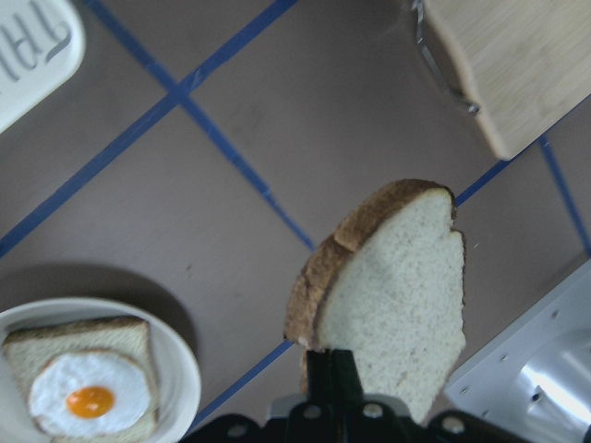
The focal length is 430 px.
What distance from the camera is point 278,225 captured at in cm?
37.1

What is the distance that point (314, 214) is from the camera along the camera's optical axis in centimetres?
37.6

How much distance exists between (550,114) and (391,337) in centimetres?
32.3

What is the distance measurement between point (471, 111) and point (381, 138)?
8.4cm

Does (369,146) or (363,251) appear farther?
(369,146)

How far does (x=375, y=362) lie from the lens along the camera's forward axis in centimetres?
17.2

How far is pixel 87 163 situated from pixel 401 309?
0.250 m

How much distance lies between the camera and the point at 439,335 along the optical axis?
0.197 meters

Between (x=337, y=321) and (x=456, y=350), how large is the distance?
0.298 ft

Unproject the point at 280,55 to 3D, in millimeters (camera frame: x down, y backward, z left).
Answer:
(-124, -320, 13)

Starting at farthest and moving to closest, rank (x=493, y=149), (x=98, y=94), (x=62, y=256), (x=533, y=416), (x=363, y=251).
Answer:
(x=533, y=416)
(x=493, y=149)
(x=62, y=256)
(x=98, y=94)
(x=363, y=251)

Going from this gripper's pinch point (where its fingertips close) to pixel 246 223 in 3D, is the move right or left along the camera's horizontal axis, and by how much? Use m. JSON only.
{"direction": "left", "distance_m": 0.055}

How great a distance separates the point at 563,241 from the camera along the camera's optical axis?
18.55 inches

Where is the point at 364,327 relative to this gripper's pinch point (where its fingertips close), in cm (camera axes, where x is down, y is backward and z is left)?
(-1.8, -0.2, -1.4)

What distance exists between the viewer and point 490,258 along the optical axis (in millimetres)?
452

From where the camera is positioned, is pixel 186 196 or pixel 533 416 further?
pixel 533 416

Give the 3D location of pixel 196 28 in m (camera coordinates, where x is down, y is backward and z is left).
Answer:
(-0.135, -0.298, 0.070)

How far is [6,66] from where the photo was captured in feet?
0.901

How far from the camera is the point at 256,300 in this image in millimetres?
392

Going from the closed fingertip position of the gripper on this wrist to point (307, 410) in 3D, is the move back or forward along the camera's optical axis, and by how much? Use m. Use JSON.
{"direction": "back", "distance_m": 0.047}

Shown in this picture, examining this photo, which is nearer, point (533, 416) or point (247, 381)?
point (247, 381)

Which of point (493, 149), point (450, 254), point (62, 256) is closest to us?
point (450, 254)

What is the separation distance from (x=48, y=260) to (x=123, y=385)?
0.118 meters

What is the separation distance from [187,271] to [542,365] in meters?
0.431

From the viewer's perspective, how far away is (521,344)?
495 mm

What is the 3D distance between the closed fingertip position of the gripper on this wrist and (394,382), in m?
0.039

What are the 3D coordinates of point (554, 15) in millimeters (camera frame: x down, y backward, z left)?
(-172, -354, -213)
